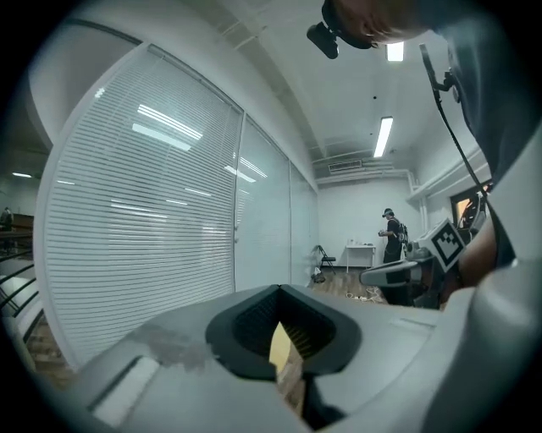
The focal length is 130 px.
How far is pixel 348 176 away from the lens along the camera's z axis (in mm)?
3400

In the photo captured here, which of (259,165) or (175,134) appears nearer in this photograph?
(175,134)

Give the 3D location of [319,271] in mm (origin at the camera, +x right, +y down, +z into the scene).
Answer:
(1277, 1503, 3177)

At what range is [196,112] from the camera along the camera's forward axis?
67.3 cm

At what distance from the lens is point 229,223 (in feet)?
3.139

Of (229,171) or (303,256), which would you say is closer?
(229,171)

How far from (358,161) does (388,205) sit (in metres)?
1.598

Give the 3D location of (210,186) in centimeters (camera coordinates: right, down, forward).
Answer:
(-43.0, -20.9, 82.5)

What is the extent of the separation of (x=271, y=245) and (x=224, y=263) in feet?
2.156

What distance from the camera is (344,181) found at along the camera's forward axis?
3.658 m

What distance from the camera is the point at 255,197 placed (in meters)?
1.229

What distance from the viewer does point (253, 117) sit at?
3.830ft

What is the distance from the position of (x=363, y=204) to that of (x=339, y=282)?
7.815 ft

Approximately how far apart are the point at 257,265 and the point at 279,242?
48.7 centimetres

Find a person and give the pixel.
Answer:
[392,237]

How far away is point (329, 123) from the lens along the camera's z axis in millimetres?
2211

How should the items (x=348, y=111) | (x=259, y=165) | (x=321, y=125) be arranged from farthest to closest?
(x=321, y=125) > (x=348, y=111) > (x=259, y=165)

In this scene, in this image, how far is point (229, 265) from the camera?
3.070 feet
